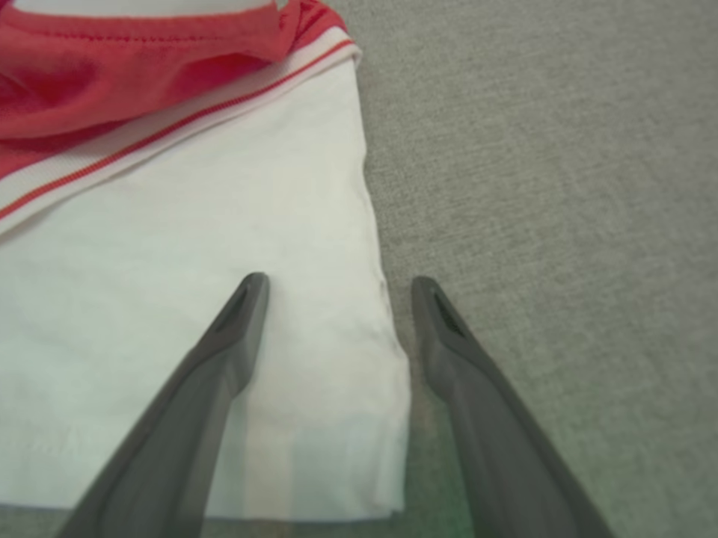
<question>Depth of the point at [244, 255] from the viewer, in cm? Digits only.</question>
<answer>10.2</answer>
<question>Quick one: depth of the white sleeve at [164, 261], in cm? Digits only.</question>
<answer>10.3</answer>
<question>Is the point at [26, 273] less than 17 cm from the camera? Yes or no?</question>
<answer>yes</answer>
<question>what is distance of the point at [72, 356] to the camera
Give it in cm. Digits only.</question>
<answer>9.4</answer>
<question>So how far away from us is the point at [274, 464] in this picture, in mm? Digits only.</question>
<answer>88</answer>
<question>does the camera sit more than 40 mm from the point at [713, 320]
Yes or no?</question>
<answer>yes</answer>
